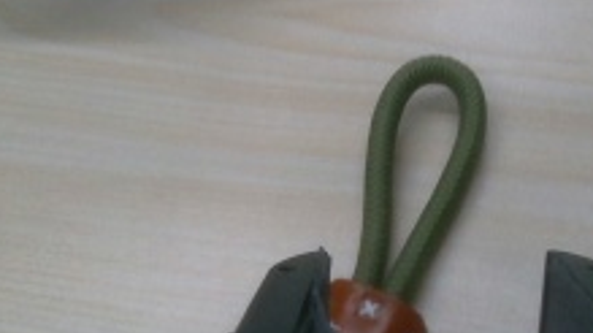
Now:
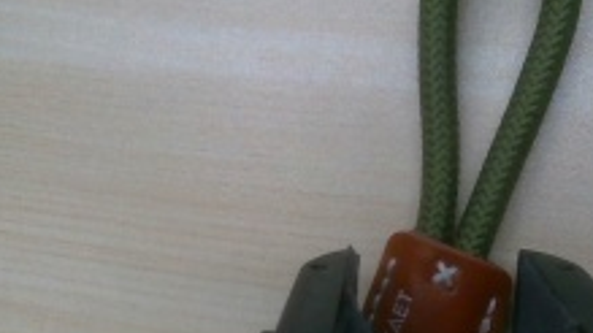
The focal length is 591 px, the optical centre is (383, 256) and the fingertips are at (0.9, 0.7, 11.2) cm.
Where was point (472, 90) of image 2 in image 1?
[401, 195]
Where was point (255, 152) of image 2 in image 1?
[227, 233]
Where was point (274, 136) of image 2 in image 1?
[243, 222]
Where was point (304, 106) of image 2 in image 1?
[268, 202]
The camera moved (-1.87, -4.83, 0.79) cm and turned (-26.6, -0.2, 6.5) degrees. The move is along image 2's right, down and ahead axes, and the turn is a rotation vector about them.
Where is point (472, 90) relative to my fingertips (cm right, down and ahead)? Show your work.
Same point in image 1: (401, 195)
Lens distortion: small
Corrected for the turn = (401, 195) rotated by (26.6, 0.2, -6.5) degrees = (381, -122)
Disparity in y = -122 - 90 = -212 px
Pixels from centre = -122 - 256 = -378 px
Depth = (focal length * move down - pixels from centre * move ahead) / disparity = (591 * (-4.83) - (-378) * 0.79) / (-212) = (-2854.53 - (-298.62)) / (-212) = -2555.91 / (-212) = 12.1 cm
Right of the camera = (x - centre x) * depth / focal length = (472 - 383) * 12.1 / 591 = 1.8 cm
Down from the camera = (y - centre y) * depth / focal length = (90 - 256) * 12.1 / 591 = -3.4 cm
Offset = (right, down, depth) - fingertips = (1.8, -3.4, 12.1) - (0.9, 0.7, 11.2) = (0.9, -4.1, 0.9) cm
Between the fingers? no
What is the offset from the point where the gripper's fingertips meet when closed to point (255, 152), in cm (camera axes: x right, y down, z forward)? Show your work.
Same point in image 1: (227, 233)
Lens distortion: small
Corrected for the turn = (227, 233) rotated by (26.6, 0.2, -6.5) degrees = (190, -47)
Disparity in y = -47 - 152 = -199 px
Pixels from centre = -47 - 256 = -303 px
Depth = (focal length * move down - pixels from centre * move ahead) / disparity = (591 * (-4.83) - (-303) * 0.79) / (-199) = (-2854.53 - (-239.37)) / (-199) = -2615.16 / (-199) = 13.1 cm
Right of the camera = (x - centre x) * depth / focal length = (255 - 383) * 13.1 / 591 = -2.8 cm
Down from the camera = (y - centre y) * depth / focal length = (152 - 256) * 13.1 / 591 = -2.3 cm
Offset = (right, down, depth) - fingertips = (-2.8, -2.3, 13.1) - (0.9, 0.7, 11.2) = (-3.7, -3.0, 1.9) cm
Between the fingers? no
